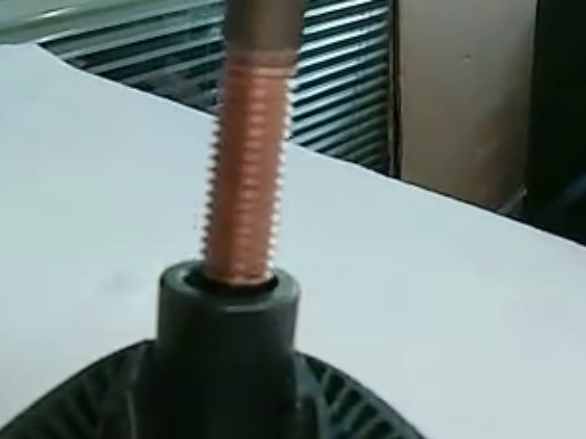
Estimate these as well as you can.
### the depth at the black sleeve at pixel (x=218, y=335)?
About 4.6 inches.

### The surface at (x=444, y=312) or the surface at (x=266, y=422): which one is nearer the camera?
The surface at (x=266, y=422), it seems.

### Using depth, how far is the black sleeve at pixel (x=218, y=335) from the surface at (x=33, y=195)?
They're about 18.8 inches apart.

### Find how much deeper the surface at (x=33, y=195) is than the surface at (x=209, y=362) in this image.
17.6 inches behind.

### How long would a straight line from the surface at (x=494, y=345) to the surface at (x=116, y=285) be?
Approximately 7.9 inches.

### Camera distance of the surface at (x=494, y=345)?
About 16.6 inches.

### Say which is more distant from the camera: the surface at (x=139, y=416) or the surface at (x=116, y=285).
I think the surface at (x=116, y=285).

